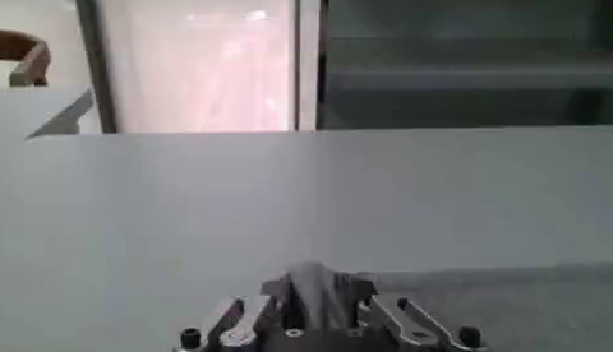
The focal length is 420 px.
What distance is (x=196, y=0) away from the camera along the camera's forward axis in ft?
4.555

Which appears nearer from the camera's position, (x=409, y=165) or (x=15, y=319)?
(x=15, y=319)

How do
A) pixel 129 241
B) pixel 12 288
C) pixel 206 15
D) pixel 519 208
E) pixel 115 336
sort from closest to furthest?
pixel 115 336
pixel 12 288
pixel 129 241
pixel 519 208
pixel 206 15

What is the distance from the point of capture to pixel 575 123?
142.9 centimetres

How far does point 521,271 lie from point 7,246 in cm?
29.4

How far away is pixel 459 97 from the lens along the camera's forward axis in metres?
1.361

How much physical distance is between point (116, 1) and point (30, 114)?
1.122 meters

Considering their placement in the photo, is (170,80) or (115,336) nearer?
(115,336)

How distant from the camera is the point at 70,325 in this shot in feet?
0.620

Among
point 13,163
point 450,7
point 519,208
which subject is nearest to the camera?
point 519,208

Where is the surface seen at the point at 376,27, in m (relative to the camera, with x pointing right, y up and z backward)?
(0.203, 0.436, -1.259)

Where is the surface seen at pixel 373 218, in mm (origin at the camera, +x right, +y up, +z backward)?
(43, -28, -273)

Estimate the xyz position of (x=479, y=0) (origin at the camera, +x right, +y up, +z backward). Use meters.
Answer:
(0.510, 0.518, -1.274)

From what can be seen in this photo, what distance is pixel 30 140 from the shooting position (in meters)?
0.372

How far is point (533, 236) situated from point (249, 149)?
0.221 metres

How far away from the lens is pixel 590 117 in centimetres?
138.2

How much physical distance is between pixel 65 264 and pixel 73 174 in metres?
0.116

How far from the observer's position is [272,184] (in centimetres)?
31.2

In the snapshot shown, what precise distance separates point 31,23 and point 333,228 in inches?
62.18

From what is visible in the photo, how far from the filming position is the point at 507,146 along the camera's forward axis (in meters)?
0.373

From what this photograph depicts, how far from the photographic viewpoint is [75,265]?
0.740 feet

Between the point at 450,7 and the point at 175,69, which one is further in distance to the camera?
the point at 175,69

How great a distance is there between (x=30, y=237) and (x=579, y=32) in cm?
151.8
